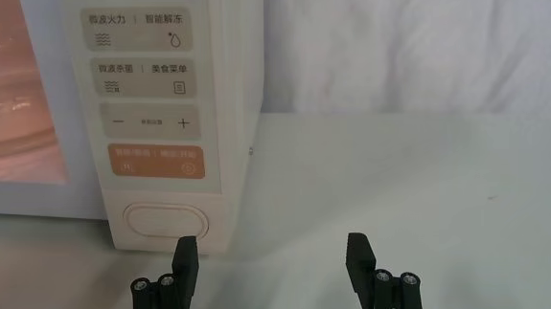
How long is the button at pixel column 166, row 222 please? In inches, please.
~2.2 inches
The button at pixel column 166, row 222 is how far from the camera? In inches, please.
~9.6 inches
